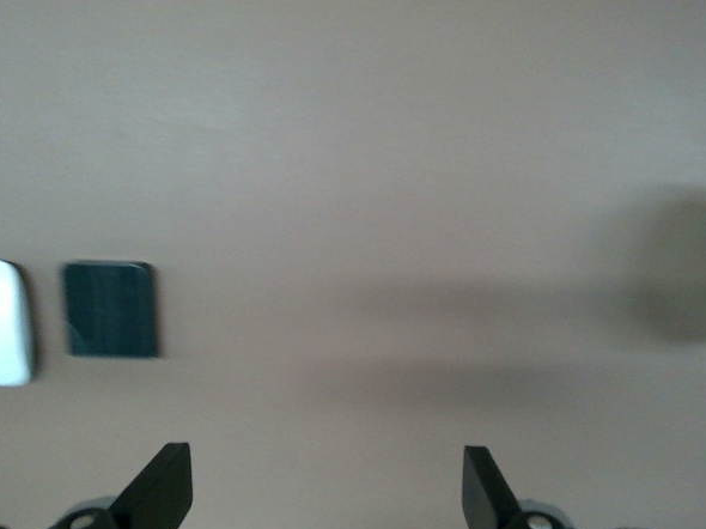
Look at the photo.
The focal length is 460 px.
Please give the horizontal and the vertical move that line up the jaws with the mouse. I need it in m. 0.293 left, then 0.006 up
Gripper-frame vertical error to the phone, in m? 0.016 up
Which direction, left or right, aligns the end effector with the phone? left
how far forward must the claw go to be level with the mouse
I need it in m. 0.229
